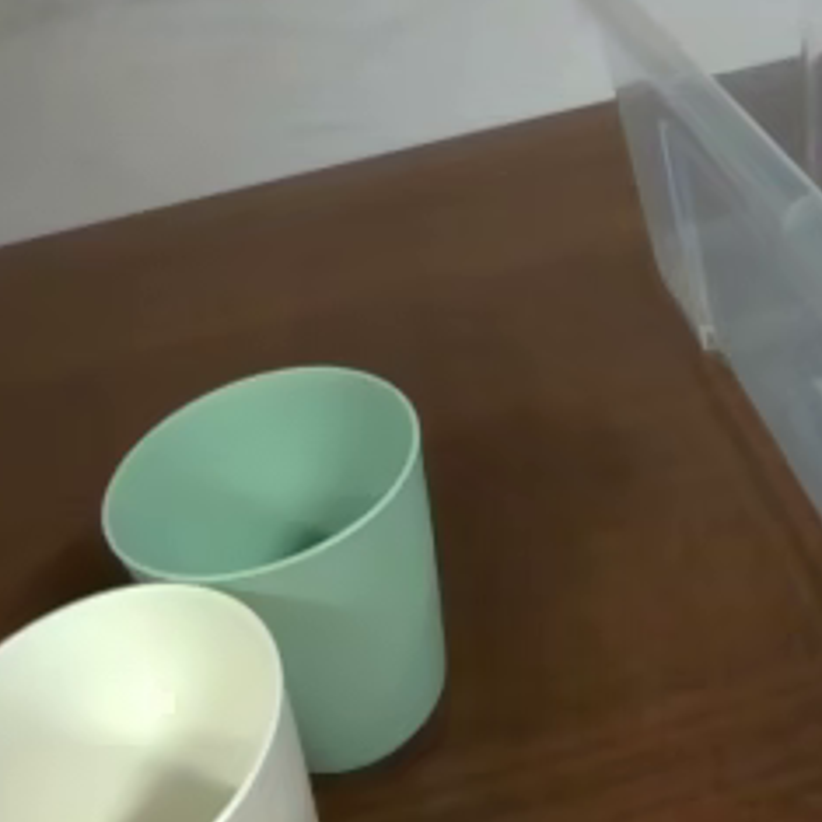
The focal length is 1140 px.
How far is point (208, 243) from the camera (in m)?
0.587
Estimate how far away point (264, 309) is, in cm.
51.3
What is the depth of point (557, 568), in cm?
34.1
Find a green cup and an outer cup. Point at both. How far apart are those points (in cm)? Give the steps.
Green cup: at (267, 487), depth ≈ 31.9 cm
Outer cup: at (106, 767), depth ≈ 25.4 cm
Difference in the image plane ≈ 5.7 cm
Depth difference = 31.9 - 25.4 = 6.5 cm
Total distance = √(difference in the image plane² + depth difference²) = √(5.7² + 6.5²) = 8.6 cm
